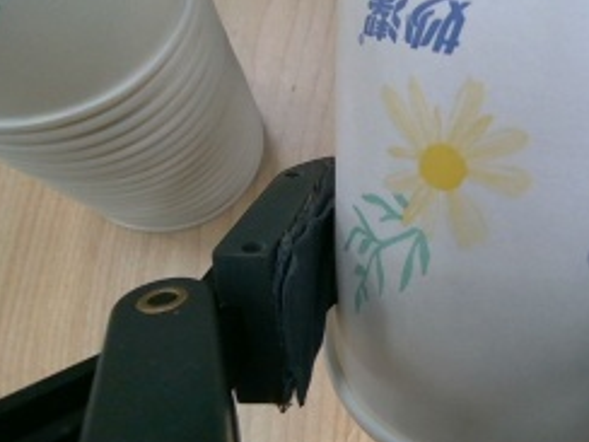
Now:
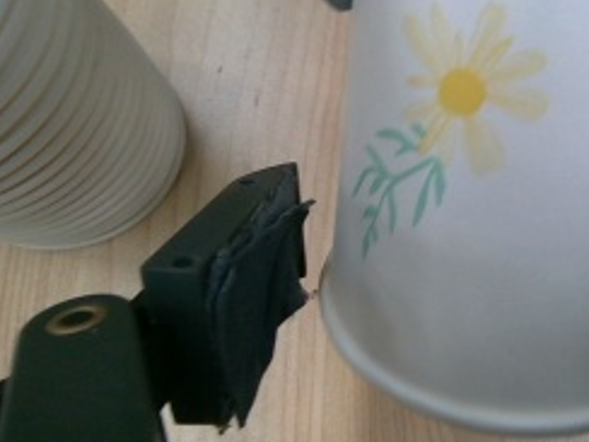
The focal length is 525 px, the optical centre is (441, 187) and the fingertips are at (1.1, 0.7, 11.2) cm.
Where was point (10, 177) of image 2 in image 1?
[136, 166]
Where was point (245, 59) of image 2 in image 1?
[314, 80]
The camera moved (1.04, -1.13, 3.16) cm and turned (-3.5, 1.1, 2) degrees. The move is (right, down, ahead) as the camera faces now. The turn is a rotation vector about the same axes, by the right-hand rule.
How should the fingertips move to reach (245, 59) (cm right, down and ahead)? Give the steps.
In image 1: (314, 80)
Lens distortion: small
With the camera's turn undone = (314, 80) rotated by (3.5, -1.1, -2) degrees = (297, 50)
Shift in x = 297 - 245 = 52 px
Pixels from centre = 297 - 441 = -144 px
Depth = (focal length * move right - pixels from centre * move ahead) / shift = (525 * 1.04 - (-144) * 3.16) / 52 = (546 - (-455.04)) / 52 = 1001.04 / 52 = 19.3 cm
Right of the camera = (x - centre x) * depth / focal length = (245 - 441) * 19.3 / 525 = -7.2 cm
Down from the camera = (y - centre y) * depth / focal length = (59 - 187) * 19.3 / 525 = -4.7 cm
From the fingertips = (right, down, depth) - fingertips = (-7.2, -4.7, 19.3) - (1.1, 0.7, 11.2) = (-8.3, -5.4, 8.1) cm
If I closed now, would that point be between the fingertips? no
